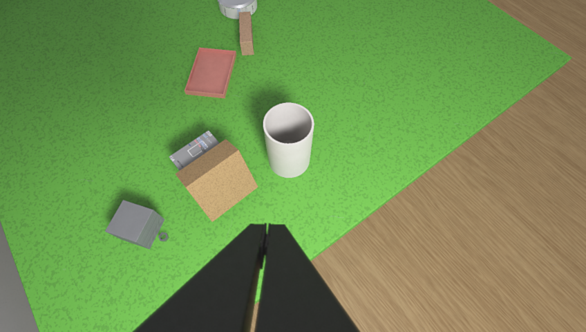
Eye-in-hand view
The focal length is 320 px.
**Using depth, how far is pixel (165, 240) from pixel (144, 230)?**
approx. 4 centimeters

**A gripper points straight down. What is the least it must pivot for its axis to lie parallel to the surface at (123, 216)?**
approx. 90 deg

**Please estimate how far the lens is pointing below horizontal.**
approx. 64 deg

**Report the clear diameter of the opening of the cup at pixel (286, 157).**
approx. 7 centimeters

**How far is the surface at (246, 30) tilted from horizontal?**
approx. 0 deg

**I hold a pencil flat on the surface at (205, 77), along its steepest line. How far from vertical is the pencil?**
approx. 90 deg

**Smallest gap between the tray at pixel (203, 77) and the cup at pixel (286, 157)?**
approx. 14 centimeters

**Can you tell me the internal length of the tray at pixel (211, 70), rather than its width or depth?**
approx. 11 centimeters

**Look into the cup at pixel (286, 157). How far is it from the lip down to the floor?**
approx. 11 centimeters

